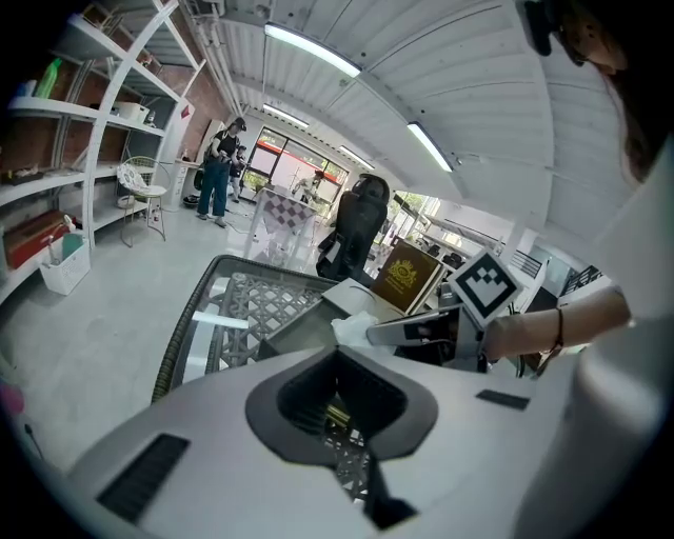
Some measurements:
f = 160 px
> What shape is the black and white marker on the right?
Square, tilted like a diamond
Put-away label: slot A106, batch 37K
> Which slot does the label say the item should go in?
The label says it should go in slot A106.
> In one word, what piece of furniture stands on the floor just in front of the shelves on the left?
Chair
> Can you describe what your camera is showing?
A fisheye view of a bright white workshop-like room, with a glass-topped woven table holding boxes in front of me, an arm reaching in from the right, shelves on the left and people standing in the background.
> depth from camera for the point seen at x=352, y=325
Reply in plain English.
It's roughly 0.21 metres from the lens.
